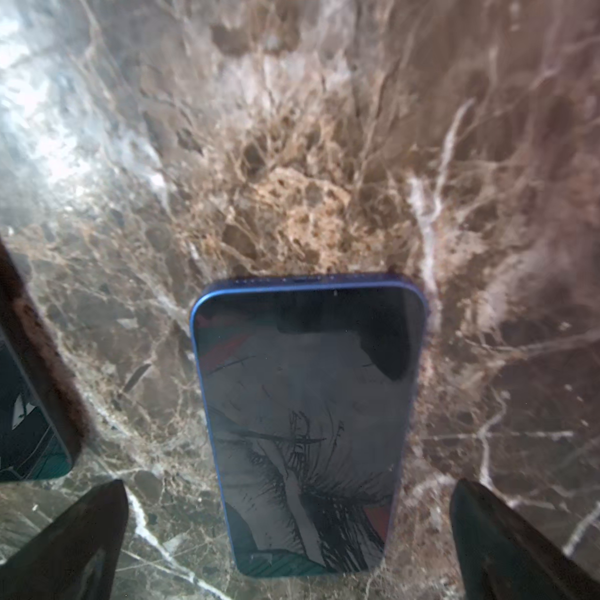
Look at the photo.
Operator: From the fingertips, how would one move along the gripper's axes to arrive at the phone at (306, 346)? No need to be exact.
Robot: right by 1 cm / up by 3 cm / forward by 3 cm
